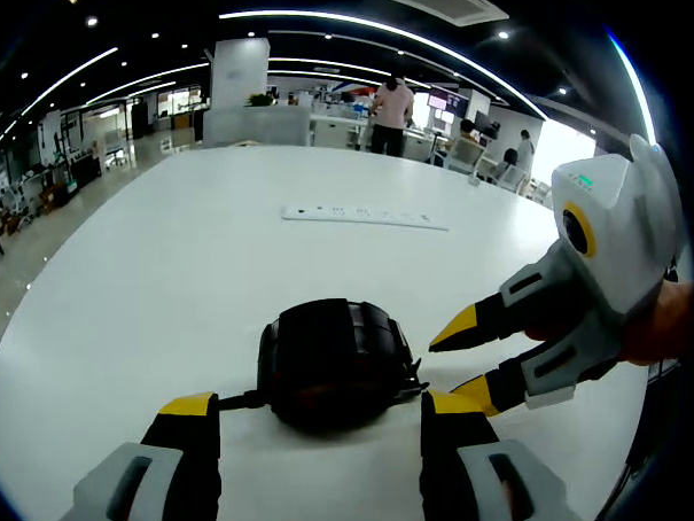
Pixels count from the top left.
What's the distance to point 277,85 from the camera position, in m? Just the number. Answer: 4.82
Is the camera more than 0.5m away from point 229,208? Write 1 for yes and 0 for no. Answer: 0
I need to know: is the white table near 151,285 over 0.5m from the camera? Write 1 for yes and 0 for no. Answer: 0
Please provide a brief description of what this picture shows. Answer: In an office, the fingers of a gripper are positioned around a rounded black object on a large table, while a second gripper reaches in from the right.
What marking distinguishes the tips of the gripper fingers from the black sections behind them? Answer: The tips are marked in yellow.
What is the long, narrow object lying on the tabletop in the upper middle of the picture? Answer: It is a white power strip.
What depth does the camera see the point near 335,358 at, in m? Just the number. Answer: 0.10
